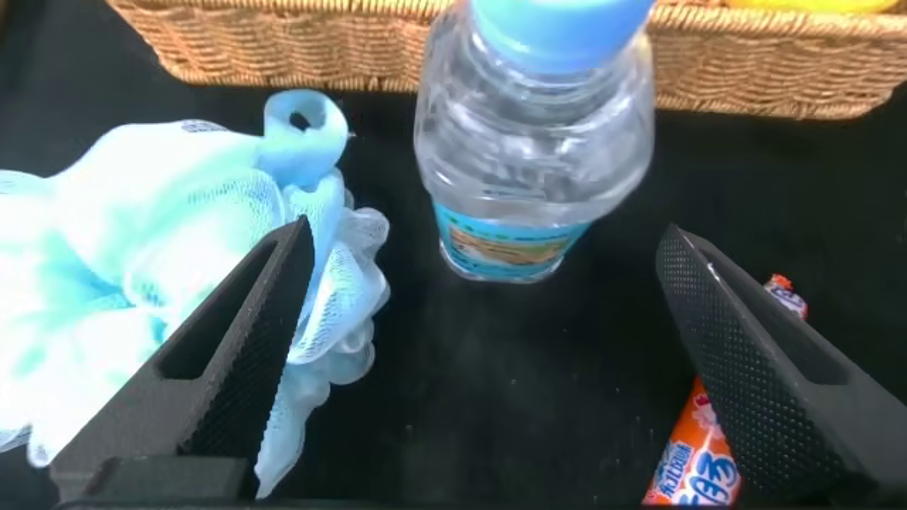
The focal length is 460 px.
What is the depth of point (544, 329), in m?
0.22
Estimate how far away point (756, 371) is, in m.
0.08
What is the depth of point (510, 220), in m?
0.12
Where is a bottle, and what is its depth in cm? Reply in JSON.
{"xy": [539, 142], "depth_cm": 10.3}
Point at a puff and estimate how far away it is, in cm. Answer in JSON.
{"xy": [142, 241], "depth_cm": 13.8}
